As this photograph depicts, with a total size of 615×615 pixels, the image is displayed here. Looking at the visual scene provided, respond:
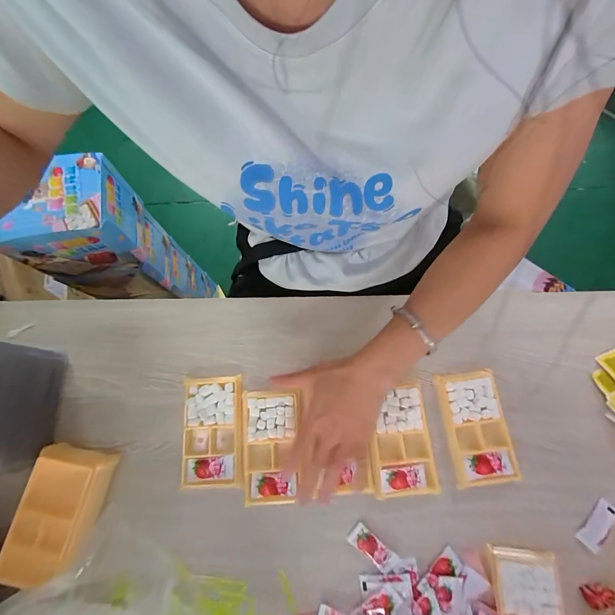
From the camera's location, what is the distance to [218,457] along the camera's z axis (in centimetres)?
37.5

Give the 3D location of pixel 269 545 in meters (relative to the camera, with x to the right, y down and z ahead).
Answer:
(-0.048, 0.299, 0.371)

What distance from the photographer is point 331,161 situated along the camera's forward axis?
220 mm

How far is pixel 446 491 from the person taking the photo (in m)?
0.372

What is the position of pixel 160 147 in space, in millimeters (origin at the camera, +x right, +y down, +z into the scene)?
(-106, -115, 212)

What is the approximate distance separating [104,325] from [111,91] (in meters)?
0.337

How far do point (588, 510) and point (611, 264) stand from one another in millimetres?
1317

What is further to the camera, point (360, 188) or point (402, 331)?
point (402, 331)

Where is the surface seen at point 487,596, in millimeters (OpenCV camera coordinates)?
(207, 333, 341)

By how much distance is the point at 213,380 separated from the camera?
0.401 m

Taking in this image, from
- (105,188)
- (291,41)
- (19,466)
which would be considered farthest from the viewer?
(105,188)

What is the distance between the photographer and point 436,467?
37.4 cm

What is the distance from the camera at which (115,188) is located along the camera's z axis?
51.1 cm

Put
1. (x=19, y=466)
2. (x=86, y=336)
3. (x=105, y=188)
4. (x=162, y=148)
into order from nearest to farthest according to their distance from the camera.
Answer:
1. (x=162, y=148)
2. (x=19, y=466)
3. (x=86, y=336)
4. (x=105, y=188)

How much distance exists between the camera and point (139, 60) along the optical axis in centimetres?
17.4

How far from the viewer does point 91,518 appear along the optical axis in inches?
13.65

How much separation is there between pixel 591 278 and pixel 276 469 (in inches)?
61.86

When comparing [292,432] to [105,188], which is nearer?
[292,432]

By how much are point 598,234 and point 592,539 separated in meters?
1.482

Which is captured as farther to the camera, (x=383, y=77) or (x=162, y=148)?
(x=162, y=148)

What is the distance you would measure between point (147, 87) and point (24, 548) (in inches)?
18.83

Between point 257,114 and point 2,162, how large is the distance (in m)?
0.282

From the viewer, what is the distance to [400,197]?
22.5 cm
